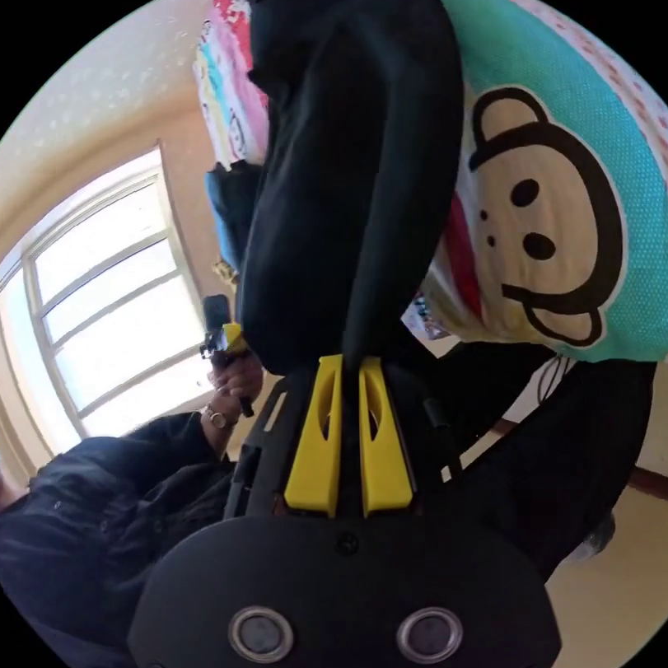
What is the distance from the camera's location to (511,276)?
14.6cm

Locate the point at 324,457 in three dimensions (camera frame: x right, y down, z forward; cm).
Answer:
(-0.3, 3.9, 6.6)

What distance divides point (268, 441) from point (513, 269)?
0.198 metres

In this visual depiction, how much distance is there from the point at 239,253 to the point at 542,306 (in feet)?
1.649

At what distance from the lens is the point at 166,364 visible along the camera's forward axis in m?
1.402

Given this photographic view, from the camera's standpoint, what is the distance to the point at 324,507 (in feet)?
0.169

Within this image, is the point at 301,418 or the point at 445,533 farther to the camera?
the point at 301,418

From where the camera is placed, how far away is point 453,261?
7.29 inches

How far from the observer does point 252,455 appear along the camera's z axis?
2.65 inches

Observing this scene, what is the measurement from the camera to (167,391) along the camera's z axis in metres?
1.417

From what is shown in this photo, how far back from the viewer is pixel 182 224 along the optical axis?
1.185 meters

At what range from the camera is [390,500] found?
2.05 inches

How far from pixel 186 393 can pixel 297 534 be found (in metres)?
1.843

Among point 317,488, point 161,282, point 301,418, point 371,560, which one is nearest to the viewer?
point 371,560

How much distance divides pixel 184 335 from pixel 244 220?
136.5 centimetres

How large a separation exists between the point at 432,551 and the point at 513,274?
7.44 inches

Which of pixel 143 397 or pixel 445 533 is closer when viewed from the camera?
pixel 445 533

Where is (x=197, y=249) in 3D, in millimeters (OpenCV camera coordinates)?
(-837, -537, 1244)

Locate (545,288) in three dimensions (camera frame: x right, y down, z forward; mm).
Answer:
(155, -40, 125)

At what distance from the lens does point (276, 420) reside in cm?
8.0

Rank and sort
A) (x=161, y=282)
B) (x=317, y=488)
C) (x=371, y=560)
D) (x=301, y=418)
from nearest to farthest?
(x=371, y=560) < (x=317, y=488) < (x=301, y=418) < (x=161, y=282)

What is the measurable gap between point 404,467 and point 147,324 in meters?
1.858
